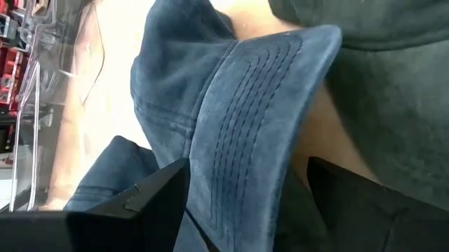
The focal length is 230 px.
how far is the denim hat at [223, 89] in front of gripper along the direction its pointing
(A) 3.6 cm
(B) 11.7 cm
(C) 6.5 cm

A

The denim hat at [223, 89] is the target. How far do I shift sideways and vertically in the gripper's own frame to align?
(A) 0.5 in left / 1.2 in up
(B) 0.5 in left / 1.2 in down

A

